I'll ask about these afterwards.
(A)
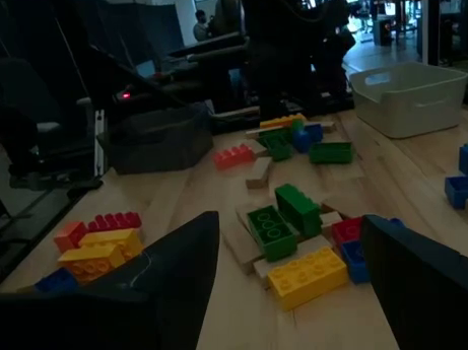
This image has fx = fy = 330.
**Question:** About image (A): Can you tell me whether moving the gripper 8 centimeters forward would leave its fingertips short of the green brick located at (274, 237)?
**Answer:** yes

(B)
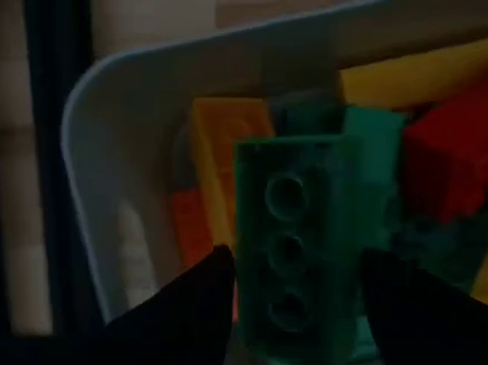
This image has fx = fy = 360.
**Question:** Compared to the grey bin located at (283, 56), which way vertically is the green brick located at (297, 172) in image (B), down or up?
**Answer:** down

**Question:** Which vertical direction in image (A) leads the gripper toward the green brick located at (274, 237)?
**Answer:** down

